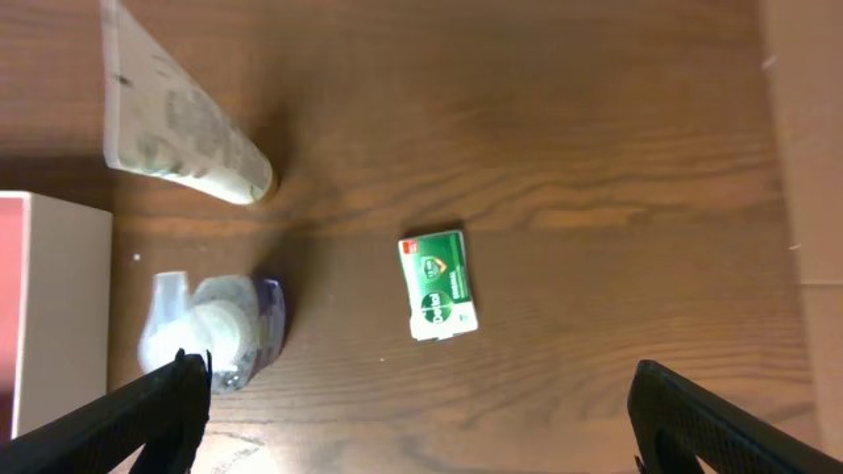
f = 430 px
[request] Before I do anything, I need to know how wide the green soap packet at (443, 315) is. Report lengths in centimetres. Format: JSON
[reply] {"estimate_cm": 5.2}
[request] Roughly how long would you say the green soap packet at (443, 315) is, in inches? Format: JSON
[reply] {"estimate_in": 3.5}
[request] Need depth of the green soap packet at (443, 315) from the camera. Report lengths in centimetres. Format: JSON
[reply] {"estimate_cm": 36.2}
